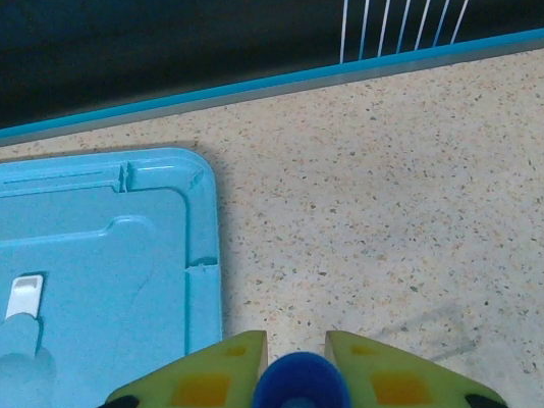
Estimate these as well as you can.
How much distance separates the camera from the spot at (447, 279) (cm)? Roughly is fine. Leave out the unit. 24
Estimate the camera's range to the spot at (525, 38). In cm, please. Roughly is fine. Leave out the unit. 37
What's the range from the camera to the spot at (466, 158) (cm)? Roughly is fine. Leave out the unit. 29
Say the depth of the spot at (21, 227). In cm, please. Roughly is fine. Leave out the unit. 28
